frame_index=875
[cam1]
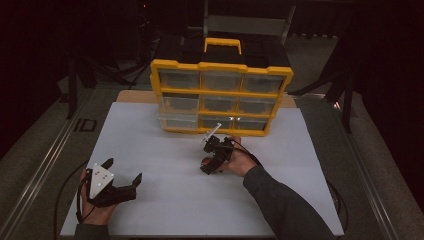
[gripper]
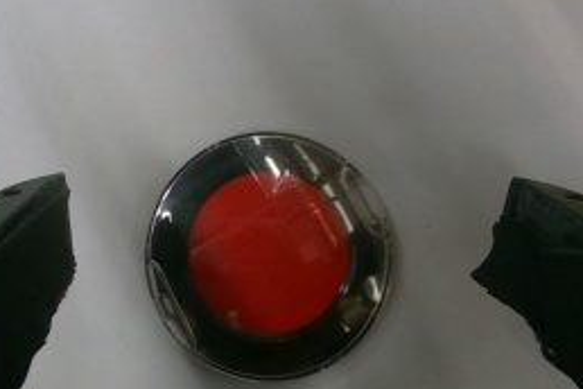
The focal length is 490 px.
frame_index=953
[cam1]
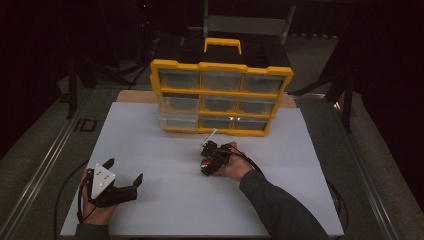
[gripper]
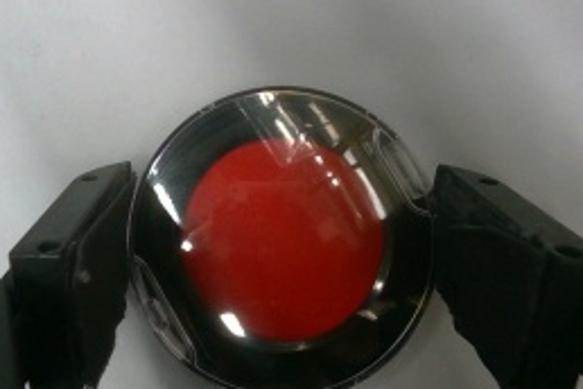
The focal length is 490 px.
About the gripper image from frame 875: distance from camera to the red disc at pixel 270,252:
5 inches
